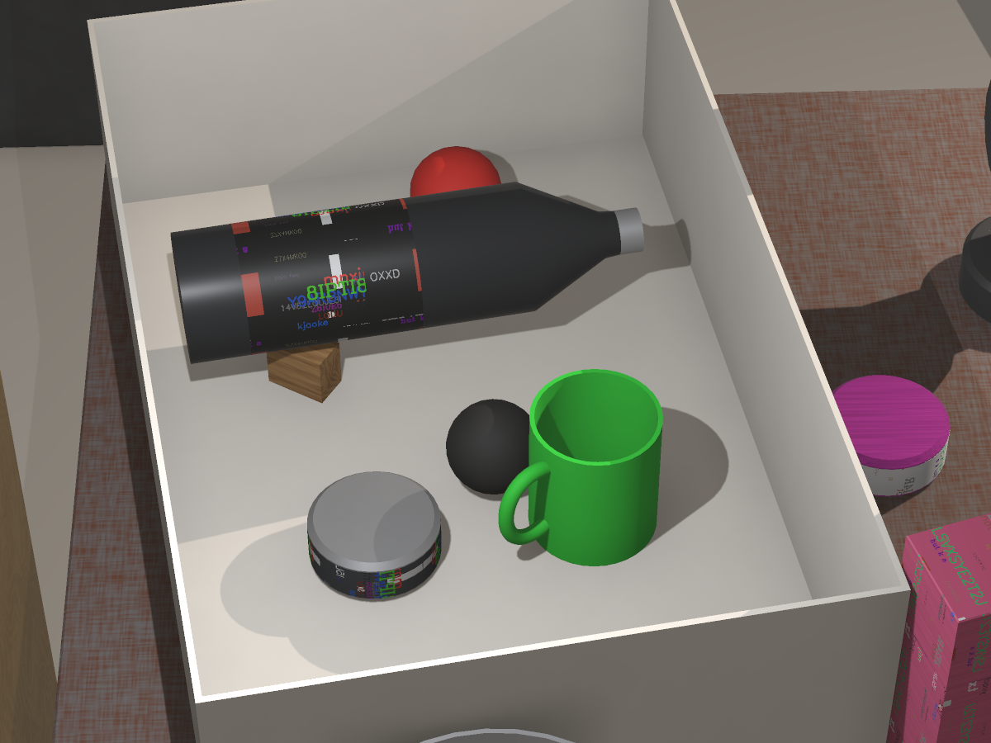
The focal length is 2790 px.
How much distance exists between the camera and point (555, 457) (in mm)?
1727

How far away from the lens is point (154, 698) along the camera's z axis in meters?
1.716

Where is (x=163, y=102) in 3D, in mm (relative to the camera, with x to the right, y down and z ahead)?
(-234, -190, 1972)

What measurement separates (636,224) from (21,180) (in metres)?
1.542

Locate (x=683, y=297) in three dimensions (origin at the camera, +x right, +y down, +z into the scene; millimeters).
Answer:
(132, -52, 1960)

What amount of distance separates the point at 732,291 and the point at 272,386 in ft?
1.044

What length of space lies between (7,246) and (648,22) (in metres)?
1.359

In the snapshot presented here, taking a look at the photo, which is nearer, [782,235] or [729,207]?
[729,207]

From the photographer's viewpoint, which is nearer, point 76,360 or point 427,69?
point 427,69

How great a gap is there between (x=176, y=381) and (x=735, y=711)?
0.501 metres

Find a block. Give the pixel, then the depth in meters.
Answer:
[306,370], 1.873 meters

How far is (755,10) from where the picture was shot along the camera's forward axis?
3.487 meters

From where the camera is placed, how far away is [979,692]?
1.563 m

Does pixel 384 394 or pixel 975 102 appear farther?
pixel 975 102

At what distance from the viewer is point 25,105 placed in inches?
128.15

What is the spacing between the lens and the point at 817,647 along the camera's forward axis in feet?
5.168

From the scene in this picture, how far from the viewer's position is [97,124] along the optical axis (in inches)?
129.11

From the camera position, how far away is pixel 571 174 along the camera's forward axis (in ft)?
6.731
